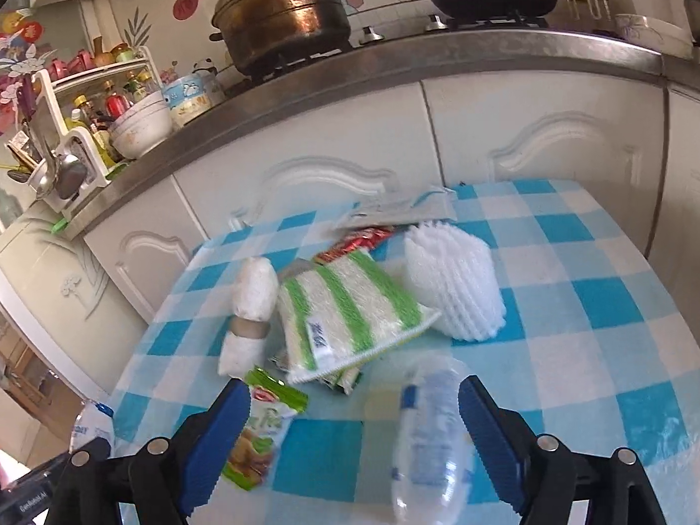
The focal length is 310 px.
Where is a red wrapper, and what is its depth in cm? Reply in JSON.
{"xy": [370, 236], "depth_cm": 31.5}
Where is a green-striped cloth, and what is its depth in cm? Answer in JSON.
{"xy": [342, 310], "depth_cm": 19.9}
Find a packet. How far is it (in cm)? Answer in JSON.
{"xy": [275, 403], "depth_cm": 19.1}
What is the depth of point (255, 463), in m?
0.170
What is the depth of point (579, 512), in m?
0.102
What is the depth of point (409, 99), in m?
0.323
